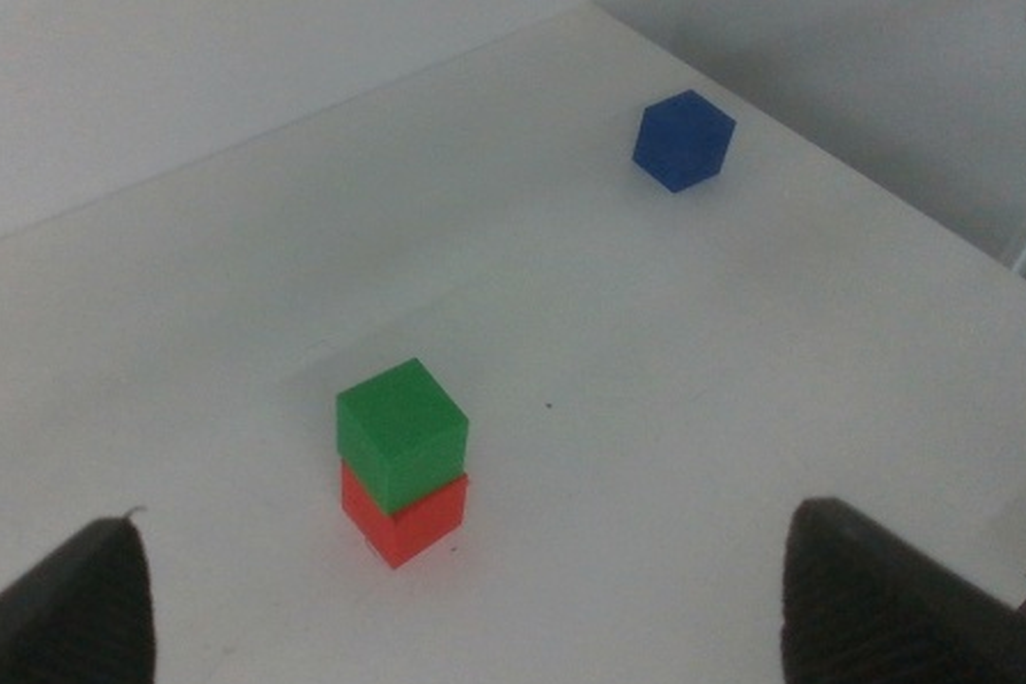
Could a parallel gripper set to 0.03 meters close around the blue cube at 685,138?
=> no
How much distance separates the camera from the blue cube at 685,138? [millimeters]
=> Depth: 771 millimeters.
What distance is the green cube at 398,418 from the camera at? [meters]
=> Depth: 0.518 meters.
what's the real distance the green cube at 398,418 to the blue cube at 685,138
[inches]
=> It comes to 14.7 inches.
